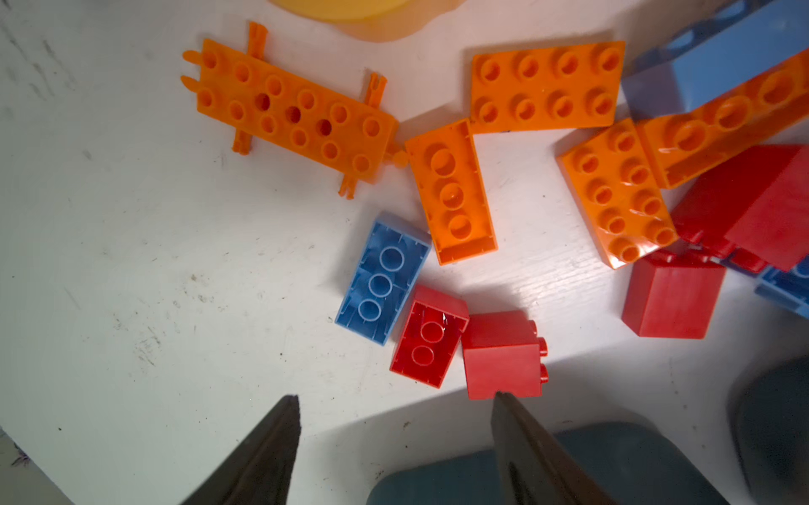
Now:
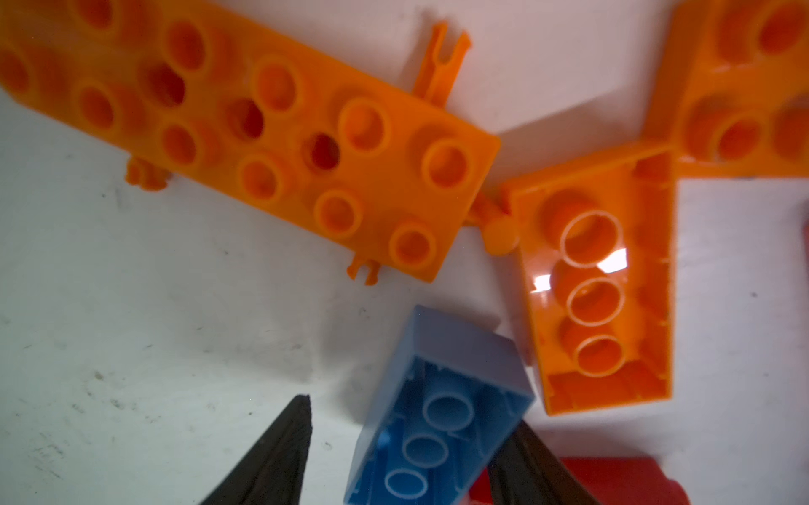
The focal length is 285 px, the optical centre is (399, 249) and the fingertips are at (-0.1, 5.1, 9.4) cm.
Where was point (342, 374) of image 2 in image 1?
[337, 264]
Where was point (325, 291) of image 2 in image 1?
[328, 208]
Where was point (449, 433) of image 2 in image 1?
[392, 273]
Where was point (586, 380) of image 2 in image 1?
[459, 246]
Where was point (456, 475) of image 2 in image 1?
[395, 301]
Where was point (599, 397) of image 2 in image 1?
[464, 253]
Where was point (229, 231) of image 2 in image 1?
[278, 175]
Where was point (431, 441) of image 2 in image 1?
[383, 278]
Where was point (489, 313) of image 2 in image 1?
[412, 216]
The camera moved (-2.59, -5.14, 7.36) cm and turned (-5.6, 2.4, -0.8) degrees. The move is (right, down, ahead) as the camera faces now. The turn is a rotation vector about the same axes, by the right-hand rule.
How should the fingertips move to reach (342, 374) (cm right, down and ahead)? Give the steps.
Match in image 1: (337, 264)
Lens distortion: small
Without the rotation = (337, 264) rotated by (5.6, -2.4, 0.8) degrees = (324, 235)
Disparity in y = 235 - 374 = -139 px
Pixels from centre = 235 - 249 = -14 px
Depth = (focal length × move down - pixels from centre × move ahead) / disparity = (285 × (-5.14) - (-14) × 7.36) / (-139) = (-1464.9 - (-103.04)) / (-139) = -1361.86 / (-139) = 9.8 cm
Right of the camera ≈ -2.0 cm
Down from the camera ≈ 4.0 cm
Offset = (right, down, depth) - fingertips = (-2.0, 4.0, 9.8) - (-0.1, 5.1, 9.4) = (-1.9, -1.1, 0.4) cm
Is that point where the fingertips would close? maybe
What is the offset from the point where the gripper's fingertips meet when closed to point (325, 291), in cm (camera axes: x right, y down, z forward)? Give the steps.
Match in image 1: (328, 208)
Lens distortion: small
Without the rotation = (328, 208) rotated by (5.6, -2.4, 0.8) degrees = (314, 177)
Disparity in y = 177 - 291 = -114 px
Pixels from centre = 177 - 249 = -72 px
Depth = (focal length × move down - pixels from centre × move ahead) / disparity = (285 × (-5.14) - (-72) × 7.36) / (-114) = (-1464.9 - (-529.92)) / (-114) = -934.98 / (-114) = 8.2 cm
Right of the camera = (x - centre x) × depth / focal length = (325 - 399) × 8.2 / 285 = -2.1 cm
Down from the camera = (y - centre y) × depth / focal length = (291 - 249) × 8.2 / 285 = 1.2 cm
Offset = (right, down, depth) - fingertips = (-2.1, 1.2, 8.2) - (-0.1, 5.1, 9.4) = (-2.0, -3.9, -1.2) cm
Is that point where the fingertips would close? no
